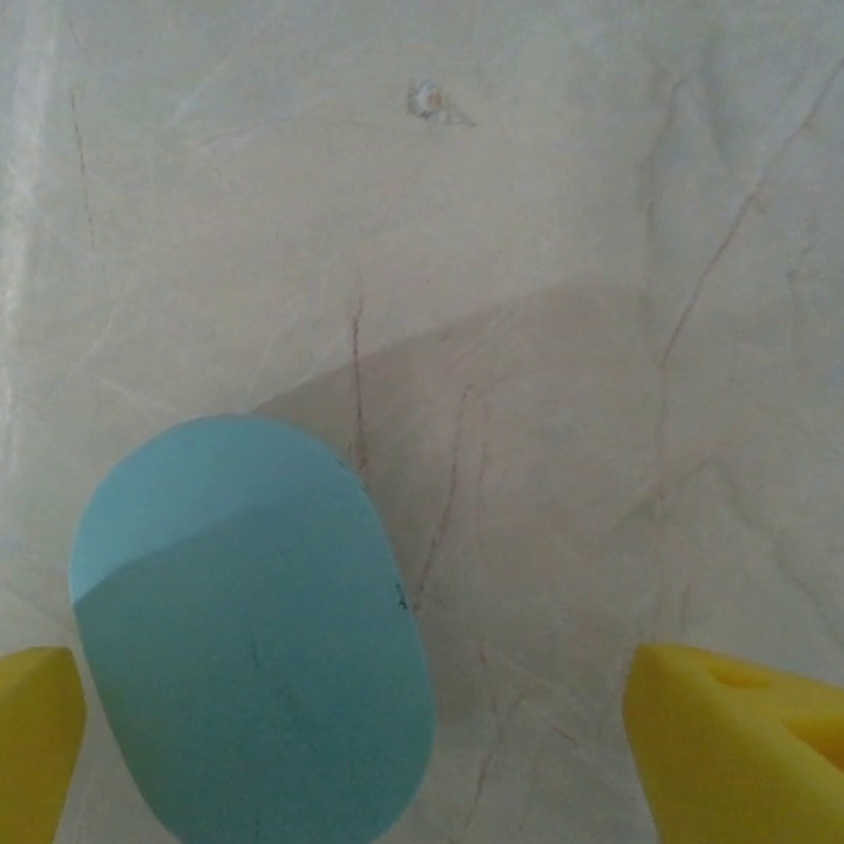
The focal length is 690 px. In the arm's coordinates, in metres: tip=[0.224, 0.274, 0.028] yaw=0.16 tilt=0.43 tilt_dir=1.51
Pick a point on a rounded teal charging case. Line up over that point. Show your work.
Rounded teal charging case: pixel (254, 651)
Where the gripper would land: (352, 685)
Gap right in the image ≈ -0.012 m
Gap up in the image ≈ 0.007 m
Image right, in the arm's axes = (cos(yaw), sin(yaw)) = (cos(0.16), sin(0.16)) = (0.987, 0.159)
Image up, in the arm's axes = (-sin(yaw), cos(yaw)) = (-0.159, 0.987)
Move = gap right * image right + gap up * image up = -0.012 * (0.987, 0.159) + 0.007 * (-0.159, 0.987) = (-0.013, 0.005) m
New position = tip + move = (0.224, 0.274) + (-0.013, 0.005) = (0.211, 0.279) m
Distance to move = sqrt((-0.013)^2 + 0.005^2) = 0.014 m
Lined up to begin with (within 0.02 m)? 0.014 < 0.02, so yes
